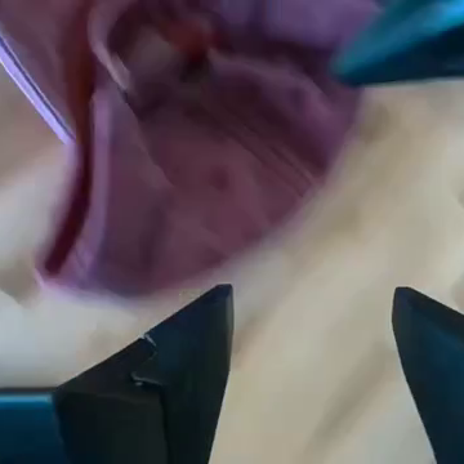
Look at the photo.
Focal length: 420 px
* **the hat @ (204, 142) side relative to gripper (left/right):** Left
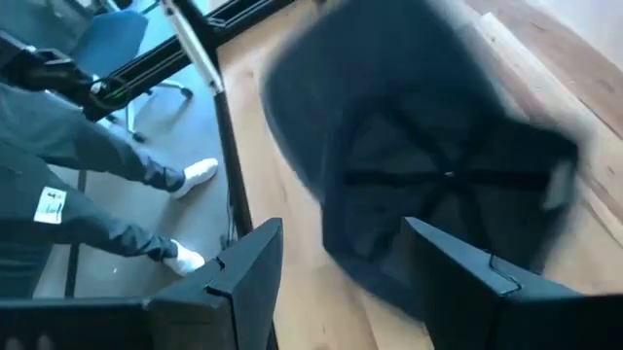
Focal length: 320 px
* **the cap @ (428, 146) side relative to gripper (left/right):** Right
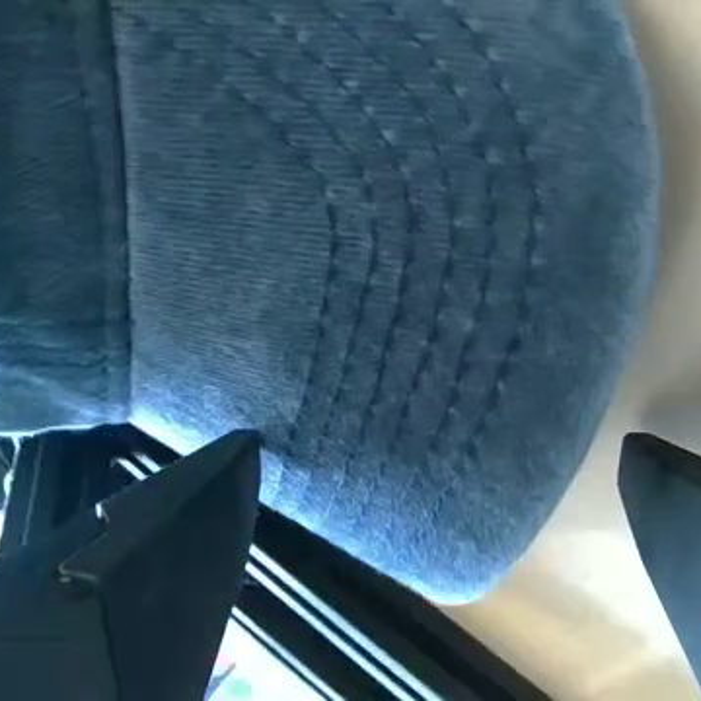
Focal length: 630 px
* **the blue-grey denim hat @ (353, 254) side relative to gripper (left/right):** Left
